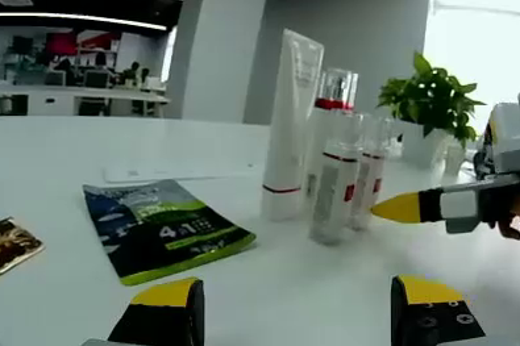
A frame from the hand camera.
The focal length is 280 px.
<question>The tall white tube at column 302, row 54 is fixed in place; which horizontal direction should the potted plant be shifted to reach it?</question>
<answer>left</answer>
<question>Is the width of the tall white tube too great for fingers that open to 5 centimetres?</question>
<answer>no</answer>
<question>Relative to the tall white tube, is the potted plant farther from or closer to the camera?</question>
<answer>farther</answer>
